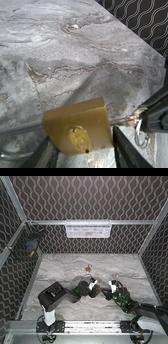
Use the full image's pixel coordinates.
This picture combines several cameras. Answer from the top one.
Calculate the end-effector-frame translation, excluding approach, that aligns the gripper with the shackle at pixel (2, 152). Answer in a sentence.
Move 8.7 centimetres left and 2.1 centimetres down to align with the shackle at pixel (2, 152).
